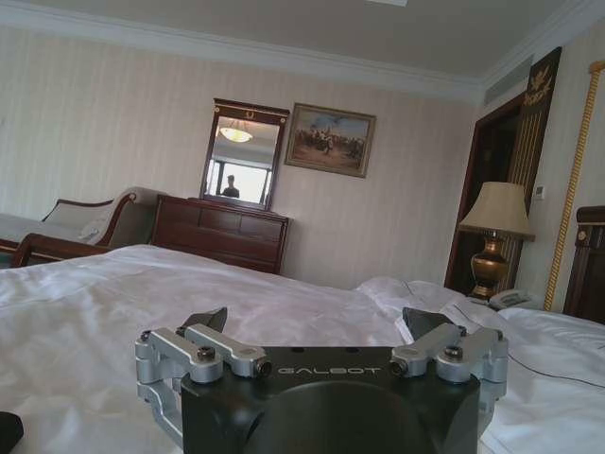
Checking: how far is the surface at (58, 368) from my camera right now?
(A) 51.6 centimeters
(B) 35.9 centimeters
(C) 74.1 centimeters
A
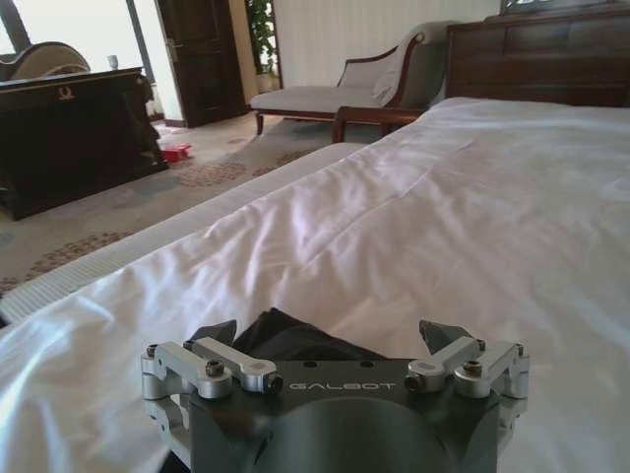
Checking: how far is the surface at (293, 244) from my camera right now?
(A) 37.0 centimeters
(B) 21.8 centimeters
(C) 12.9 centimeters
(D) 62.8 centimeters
D
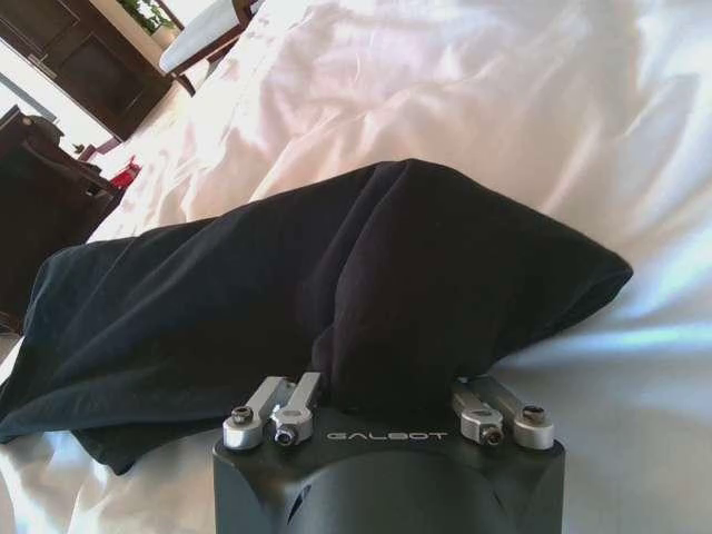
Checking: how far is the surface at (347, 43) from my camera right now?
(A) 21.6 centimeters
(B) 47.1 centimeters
B
